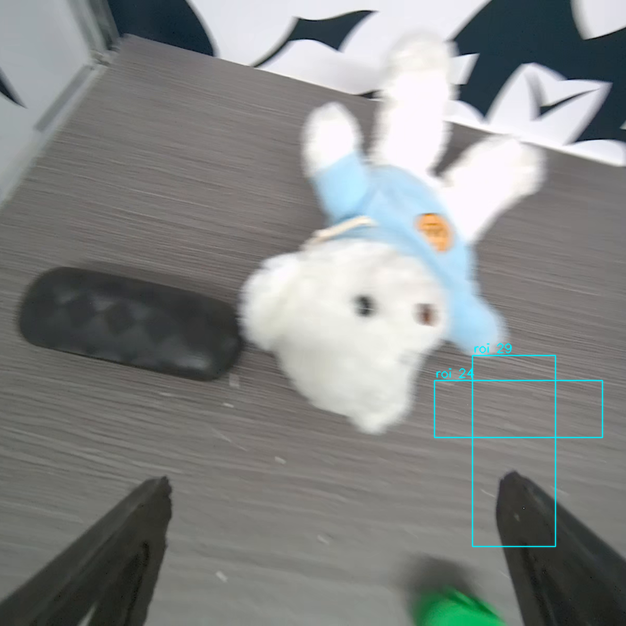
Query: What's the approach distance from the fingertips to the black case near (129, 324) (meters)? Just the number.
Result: 0.155
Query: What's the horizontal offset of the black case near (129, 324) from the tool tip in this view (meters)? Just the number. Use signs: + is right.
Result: -0.144
